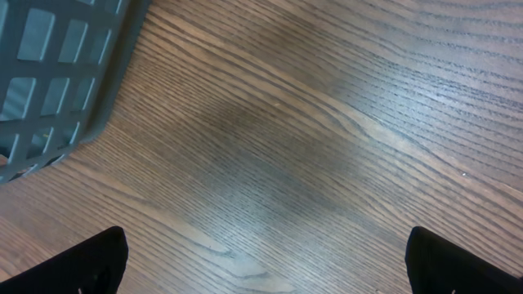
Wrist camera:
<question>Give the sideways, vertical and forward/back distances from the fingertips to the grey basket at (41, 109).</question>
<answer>13.7 cm left, 2.2 cm up, 8.5 cm forward</answer>
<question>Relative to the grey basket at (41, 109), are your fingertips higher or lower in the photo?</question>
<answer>lower</answer>
